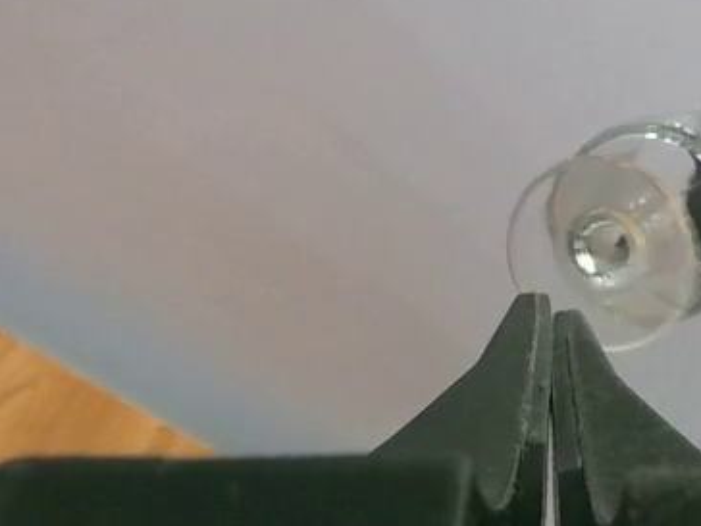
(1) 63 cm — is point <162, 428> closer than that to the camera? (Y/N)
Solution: N
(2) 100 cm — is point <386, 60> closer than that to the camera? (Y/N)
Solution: Y
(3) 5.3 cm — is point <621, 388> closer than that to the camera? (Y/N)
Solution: N
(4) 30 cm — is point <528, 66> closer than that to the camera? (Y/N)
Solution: N
